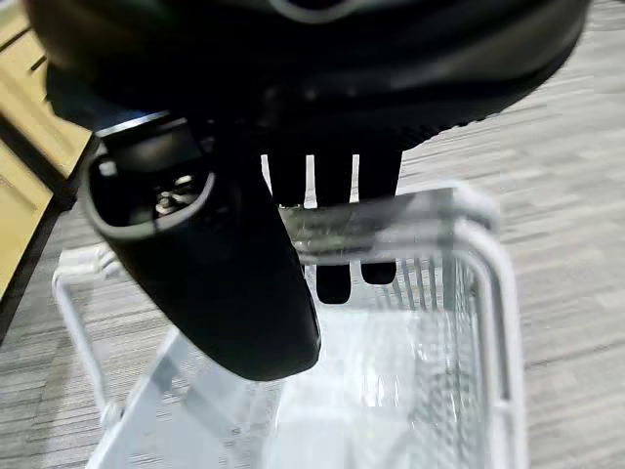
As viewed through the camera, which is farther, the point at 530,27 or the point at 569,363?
the point at 569,363

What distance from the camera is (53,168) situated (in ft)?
3.548

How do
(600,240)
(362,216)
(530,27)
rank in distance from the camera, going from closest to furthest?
(530,27) → (362,216) → (600,240)

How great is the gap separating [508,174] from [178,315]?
3.655 feet

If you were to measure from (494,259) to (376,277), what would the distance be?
6.9cm

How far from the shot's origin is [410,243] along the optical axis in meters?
0.095

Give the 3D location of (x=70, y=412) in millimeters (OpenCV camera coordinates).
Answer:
(-549, 386, 672)

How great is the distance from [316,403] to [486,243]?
0.307 metres

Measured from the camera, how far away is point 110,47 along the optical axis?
0.143ft

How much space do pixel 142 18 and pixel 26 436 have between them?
3.218ft

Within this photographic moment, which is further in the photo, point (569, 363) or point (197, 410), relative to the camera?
point (569, 363)

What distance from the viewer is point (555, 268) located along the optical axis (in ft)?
2.282

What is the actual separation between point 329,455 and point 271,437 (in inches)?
2.87

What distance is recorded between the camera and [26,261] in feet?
3.118

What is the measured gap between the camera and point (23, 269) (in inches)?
36.87

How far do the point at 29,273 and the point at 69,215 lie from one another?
10.44 inches

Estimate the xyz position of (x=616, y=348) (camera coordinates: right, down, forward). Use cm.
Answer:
(59.0, 20.2, 56.2)

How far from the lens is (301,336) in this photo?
80mm

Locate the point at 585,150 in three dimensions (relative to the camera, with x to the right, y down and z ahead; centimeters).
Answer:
(88.0, -29.8, 94.4)

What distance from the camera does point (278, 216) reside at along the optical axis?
66 millimetres

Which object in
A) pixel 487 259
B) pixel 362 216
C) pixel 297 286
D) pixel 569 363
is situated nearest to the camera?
pixel 297 286

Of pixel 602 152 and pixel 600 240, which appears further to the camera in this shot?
pixel 602 152

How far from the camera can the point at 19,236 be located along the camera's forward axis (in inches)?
35.15
